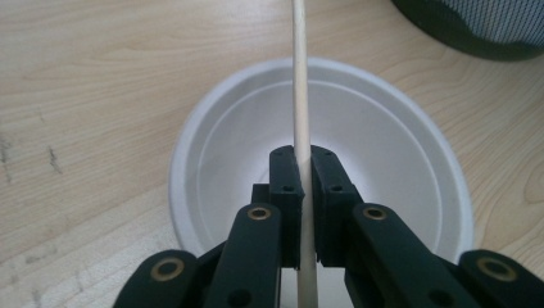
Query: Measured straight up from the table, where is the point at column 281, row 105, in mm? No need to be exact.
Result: 21
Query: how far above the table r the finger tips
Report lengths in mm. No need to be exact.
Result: 51
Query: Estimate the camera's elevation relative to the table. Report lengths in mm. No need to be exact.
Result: 153
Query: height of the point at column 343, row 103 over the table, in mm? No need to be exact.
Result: 30
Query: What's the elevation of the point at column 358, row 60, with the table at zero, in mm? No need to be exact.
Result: 0
